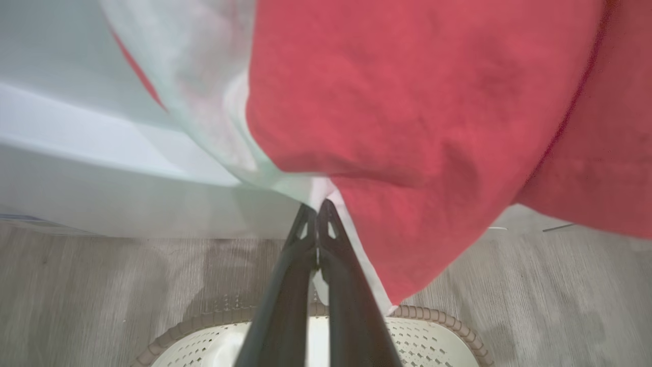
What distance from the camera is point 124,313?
0.983 ft

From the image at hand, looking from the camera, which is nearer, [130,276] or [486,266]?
[130,276]

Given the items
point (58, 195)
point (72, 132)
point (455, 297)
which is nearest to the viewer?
point (72, 132)

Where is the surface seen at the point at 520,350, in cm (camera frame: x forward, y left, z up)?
(36.6, -30.3, -26.9)

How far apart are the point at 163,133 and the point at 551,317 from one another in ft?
1.952

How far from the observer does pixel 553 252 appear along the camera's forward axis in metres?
0.450

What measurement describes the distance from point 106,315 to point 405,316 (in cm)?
35.4

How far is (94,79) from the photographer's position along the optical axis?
8.9 centimetres

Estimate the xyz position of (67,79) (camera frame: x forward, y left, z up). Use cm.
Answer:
(8.7, 9.4, 3.5)

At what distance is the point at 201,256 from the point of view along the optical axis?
0.338 meters

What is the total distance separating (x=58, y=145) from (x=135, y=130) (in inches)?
1.17

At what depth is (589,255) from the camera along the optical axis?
0.466 meters

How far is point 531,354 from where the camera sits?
366mm

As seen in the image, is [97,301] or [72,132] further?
[97,301]

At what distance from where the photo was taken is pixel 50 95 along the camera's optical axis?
0.303 ft

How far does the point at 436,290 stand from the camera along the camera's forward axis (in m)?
0.380

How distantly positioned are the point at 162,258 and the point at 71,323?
0.410 ft
